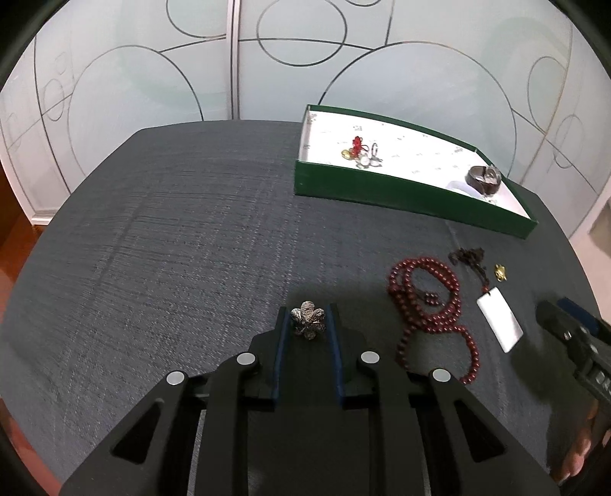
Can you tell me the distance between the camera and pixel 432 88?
1.009 ft

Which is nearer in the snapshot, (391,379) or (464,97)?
(391,379)

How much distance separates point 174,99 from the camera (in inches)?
13.48

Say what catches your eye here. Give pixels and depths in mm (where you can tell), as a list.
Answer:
- red charm (357,147): 265 mm
- brown watch (484,178)
- silver flower brooch (307,319): 125 mm
- dark woven cloth (172,237): 170 mm
- green tray (401,193): 200 mm
- red bead necklace (432,305)

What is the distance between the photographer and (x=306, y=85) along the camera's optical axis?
33.8cm

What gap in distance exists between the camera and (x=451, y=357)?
0.13 meters

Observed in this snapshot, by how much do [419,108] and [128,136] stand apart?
0.65m

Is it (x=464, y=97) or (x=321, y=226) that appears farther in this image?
(x=464, y=97)

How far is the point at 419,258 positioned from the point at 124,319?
0.23m

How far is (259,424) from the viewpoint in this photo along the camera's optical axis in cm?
9.8

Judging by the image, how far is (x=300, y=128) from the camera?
1.071 feet

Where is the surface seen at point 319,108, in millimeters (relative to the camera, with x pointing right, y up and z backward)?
(17, 233, -320)

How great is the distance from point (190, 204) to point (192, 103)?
0.33 meters

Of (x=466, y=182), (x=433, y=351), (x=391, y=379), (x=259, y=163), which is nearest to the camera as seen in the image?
(x=391, y=379)

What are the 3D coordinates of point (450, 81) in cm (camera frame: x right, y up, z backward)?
(26.7, 32.4, -28.7)

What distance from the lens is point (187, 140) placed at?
0.928ft

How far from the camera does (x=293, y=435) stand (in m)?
0.10

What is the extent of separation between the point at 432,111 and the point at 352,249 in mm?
380
